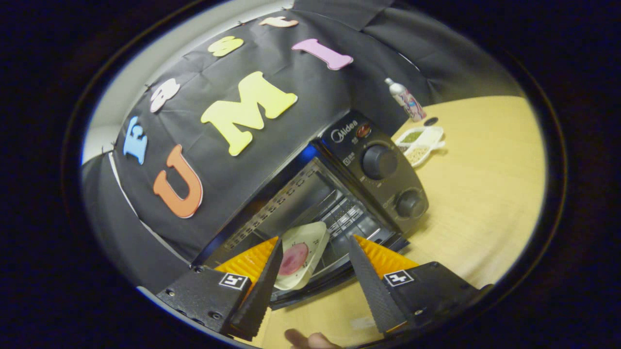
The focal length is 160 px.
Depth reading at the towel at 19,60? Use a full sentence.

I don't see the towel anywhere in the frame.

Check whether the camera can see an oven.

yep

